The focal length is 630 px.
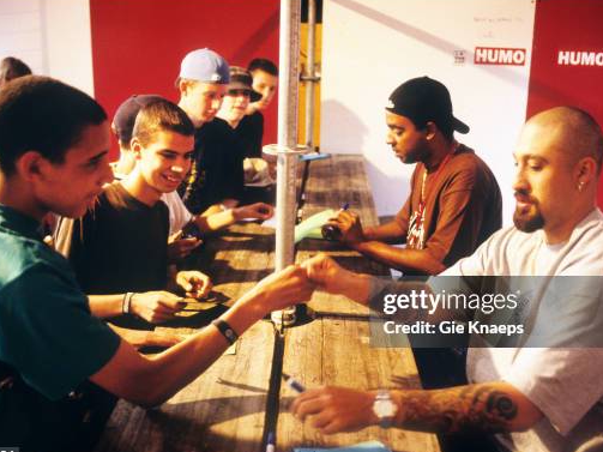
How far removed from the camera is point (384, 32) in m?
2.95

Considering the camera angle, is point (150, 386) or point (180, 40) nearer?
point (150, 386)

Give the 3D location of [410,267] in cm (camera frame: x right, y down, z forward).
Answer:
(39, 15, 226)

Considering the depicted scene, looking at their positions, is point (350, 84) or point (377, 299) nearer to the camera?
point (377, 299)

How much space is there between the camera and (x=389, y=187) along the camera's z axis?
130 inches

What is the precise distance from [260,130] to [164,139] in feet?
5.21

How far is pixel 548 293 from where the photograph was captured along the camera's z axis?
169 centimetres

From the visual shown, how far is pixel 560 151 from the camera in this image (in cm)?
172

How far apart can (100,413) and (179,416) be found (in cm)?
28

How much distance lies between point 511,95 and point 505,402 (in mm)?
1623

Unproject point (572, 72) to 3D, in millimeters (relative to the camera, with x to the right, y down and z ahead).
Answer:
(1172, -664, 2745)

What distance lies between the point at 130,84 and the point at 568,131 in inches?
64.5

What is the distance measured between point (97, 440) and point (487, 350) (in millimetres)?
1087

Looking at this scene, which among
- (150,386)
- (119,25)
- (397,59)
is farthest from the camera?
(397,59)

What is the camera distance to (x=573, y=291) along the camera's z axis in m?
1.56

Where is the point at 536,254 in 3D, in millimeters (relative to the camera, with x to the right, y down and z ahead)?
(659, 81, 1776)

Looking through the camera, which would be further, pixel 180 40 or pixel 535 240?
pixel 180 40

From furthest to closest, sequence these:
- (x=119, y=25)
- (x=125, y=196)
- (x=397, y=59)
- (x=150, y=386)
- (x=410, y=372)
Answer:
(x=397, y=59), (x=119, y=25), (x=125, y=196), (x=410, y=372), (x=150, y=386)

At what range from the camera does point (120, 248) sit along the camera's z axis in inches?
77.4

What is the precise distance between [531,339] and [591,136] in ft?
1.94

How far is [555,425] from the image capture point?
58.5 inches

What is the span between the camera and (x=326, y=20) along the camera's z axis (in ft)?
10.2

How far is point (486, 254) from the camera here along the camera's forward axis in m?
1.98
